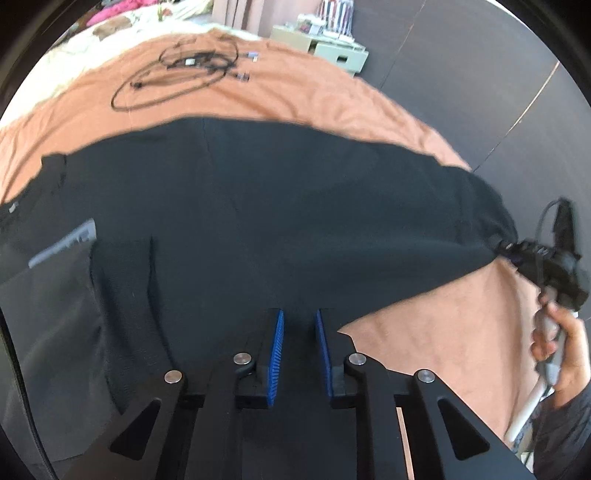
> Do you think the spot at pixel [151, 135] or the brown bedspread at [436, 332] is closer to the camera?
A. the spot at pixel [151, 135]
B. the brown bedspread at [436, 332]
B.
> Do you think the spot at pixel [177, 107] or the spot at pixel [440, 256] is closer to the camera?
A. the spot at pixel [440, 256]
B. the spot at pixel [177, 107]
A.
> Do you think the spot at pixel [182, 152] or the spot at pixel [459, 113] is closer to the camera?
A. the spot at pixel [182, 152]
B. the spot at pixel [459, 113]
A.
